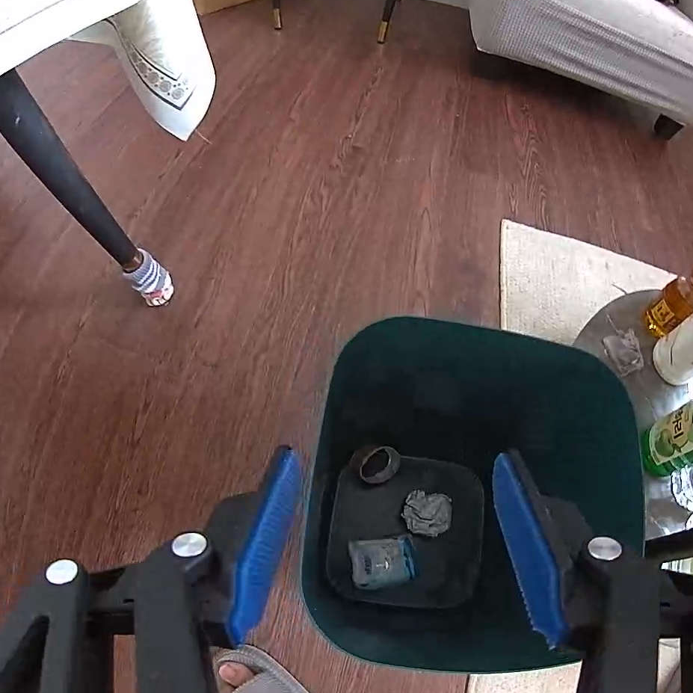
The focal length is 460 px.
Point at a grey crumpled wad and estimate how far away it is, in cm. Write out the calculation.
Location: (427, 512)
Opposite edges: (403, 509), (452, 518)
Size in pixels = √((452 − 403)² + (518 − 509)²) = 50 px
Physical size ≈ 5.6 cm
Depth = focal length × physical size / size in pixels = 460 × 5.6 / 50 = 51.5 cm
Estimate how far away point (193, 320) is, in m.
0.59
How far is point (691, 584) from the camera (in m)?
0.07
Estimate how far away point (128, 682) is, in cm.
35.9
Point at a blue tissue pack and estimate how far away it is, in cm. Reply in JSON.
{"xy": [382, 563], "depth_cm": 45.9}
